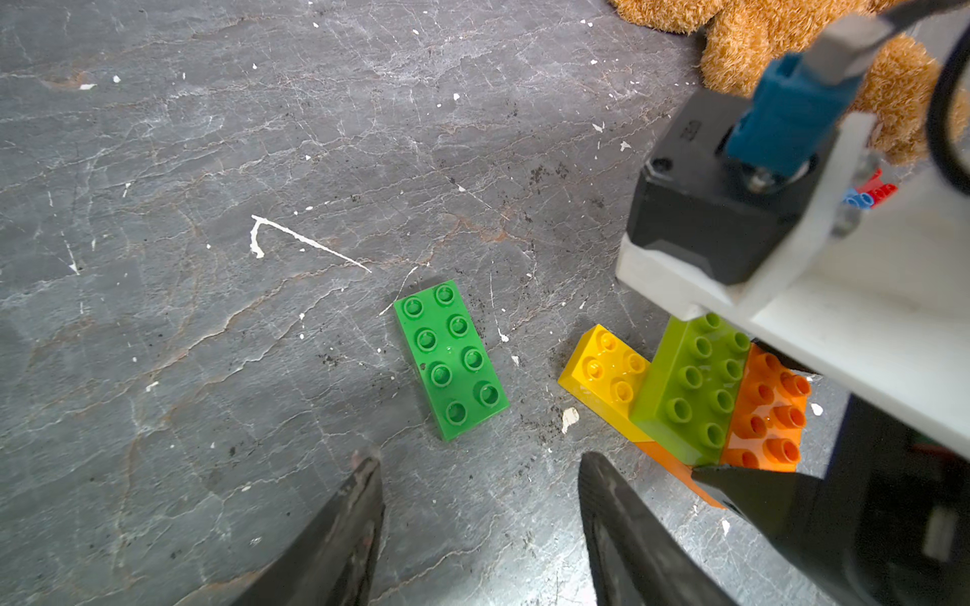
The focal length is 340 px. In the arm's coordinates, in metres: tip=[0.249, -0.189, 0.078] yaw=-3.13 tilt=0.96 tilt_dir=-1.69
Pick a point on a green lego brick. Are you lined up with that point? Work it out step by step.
Green lego brick: pixel (466, 394)
Where the gripper would land if it went straight down: (457, 479)
Gap right in the image: about 0.000 m
Gap up in the image: about 0.032 m
Image right, in the arm's axes = (cos(yaw), sin(yaw)) = (cos(-3.13), sin(-3.13)) = (-1.000, -0.012)
Image up, in the arm's axes = (-sin(yaw), cos(yaw)) = (0.012, -1.000)
Move = gap right * image right + gap up * image up = 0.000 * (-1.000, -0.012) + 0.032 * (0.012, -1.000) = (0.000, -0.032) m
Target = tip + move = (0.249, -0.189) + (0.000, -0.032) = (0.249, -0.221) m
Length of the move = sqrt(0.000^2 + (-0.032)^2) = 0.032 m
Lined up (within 0.02 m)? 0.032 >= 0.02, so no
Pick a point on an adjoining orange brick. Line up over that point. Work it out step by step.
Adjoining orange brick: pixel (763, 445)
Where the gripper would land if it went straight down: (457, 479)
Gap right in the image: about 0.132 m
Gap up in the image: about 0.012 m
Image right, in the arm's axes = (cos(yaw), sin(yaw)) = (cos(-3.13), sin(-3.13)) = (-1.000, -0.012)
Image up, in the arm's axes = (-sin(yaw), cos(yaw)) = (0.012, -1.000)
Move = gap right * image right + gap up * image up = 0.132 * (-1.000, -0.012) + 0.012 * (0.012, -1.000) = (-0.132, -0.014) m
Target = tip + move = (0.249, -0.189) + (-0.132, -0.014) = (0.117, -0.203) m
Length of the move = sqrt((-0.132)^2 + (-0.014)^2) = 0.133 m
Already lined up (within 0.02 m)? 0.133 >= 0.02, so no
